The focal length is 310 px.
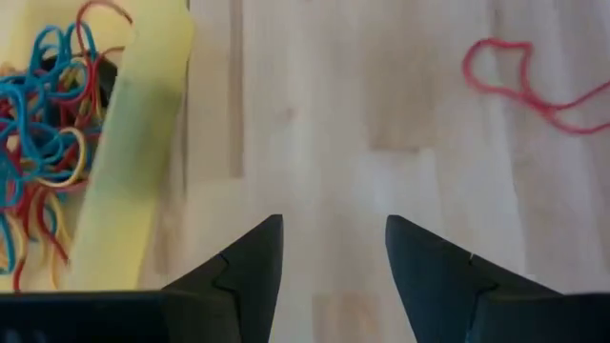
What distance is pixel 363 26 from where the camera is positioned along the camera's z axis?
0.735ft

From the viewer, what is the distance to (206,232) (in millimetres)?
214

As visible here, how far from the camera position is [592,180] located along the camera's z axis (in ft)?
0.627

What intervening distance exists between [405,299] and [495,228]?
0.136 metres

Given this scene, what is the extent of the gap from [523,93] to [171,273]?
0.880 feet

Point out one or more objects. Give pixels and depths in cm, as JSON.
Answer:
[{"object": "bin", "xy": [132, 143], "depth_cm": 18.4}]

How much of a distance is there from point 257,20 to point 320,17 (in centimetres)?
4.8

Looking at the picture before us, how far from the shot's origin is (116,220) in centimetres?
17.8

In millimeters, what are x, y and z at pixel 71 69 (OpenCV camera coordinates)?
(-164, -73, 212)

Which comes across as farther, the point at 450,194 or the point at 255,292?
the point at 450,194

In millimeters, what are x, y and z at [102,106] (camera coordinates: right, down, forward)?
(-142, -47, 212)

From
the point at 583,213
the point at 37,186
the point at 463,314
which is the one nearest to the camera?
the point at 463,314

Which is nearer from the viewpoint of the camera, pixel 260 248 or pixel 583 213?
pixel 260 248

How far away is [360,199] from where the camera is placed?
0.205m

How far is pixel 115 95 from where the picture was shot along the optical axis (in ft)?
0.539

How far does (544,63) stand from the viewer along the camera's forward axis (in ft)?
0.673

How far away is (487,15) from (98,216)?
277mm

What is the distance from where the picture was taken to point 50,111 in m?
0.213
